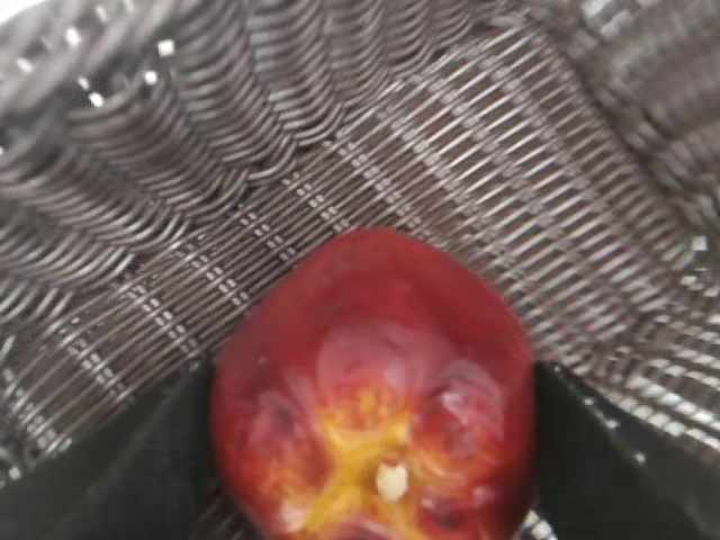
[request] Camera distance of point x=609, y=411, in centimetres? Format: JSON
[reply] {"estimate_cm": 9.4}
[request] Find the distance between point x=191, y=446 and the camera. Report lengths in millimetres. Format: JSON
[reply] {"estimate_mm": 105}
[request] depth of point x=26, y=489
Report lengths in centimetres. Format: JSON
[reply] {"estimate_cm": 7.2}
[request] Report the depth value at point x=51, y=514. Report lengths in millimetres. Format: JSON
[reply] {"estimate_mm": 66}
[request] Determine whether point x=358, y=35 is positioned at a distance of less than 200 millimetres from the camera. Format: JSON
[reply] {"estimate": true}
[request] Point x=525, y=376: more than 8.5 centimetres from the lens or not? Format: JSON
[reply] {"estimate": true}
